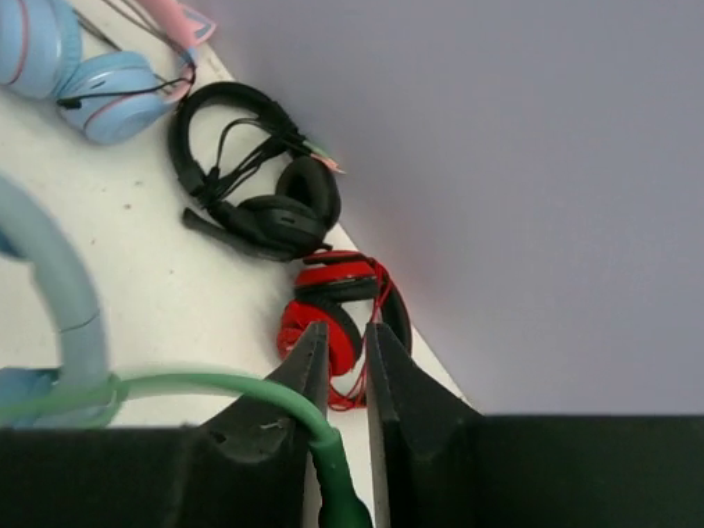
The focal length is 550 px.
is the spot at pixel 192,40 further away than 23 cm from cam
Yes
Can you tell how far the spot at pixel 343,68 is from the camera?
Roughly 54.0 cm
Determine whether the spot at pixel 147,163 is positioned at a distance of less than 20 cm from the camera.
No
